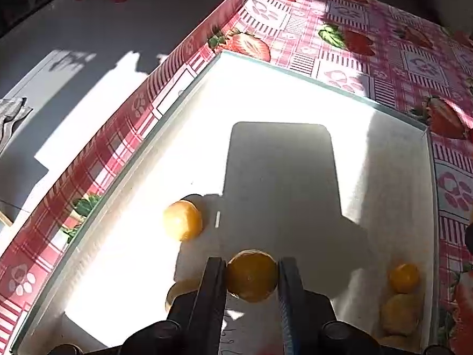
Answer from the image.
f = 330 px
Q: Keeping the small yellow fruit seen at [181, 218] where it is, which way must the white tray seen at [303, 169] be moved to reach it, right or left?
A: left
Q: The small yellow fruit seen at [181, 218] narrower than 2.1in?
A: yes
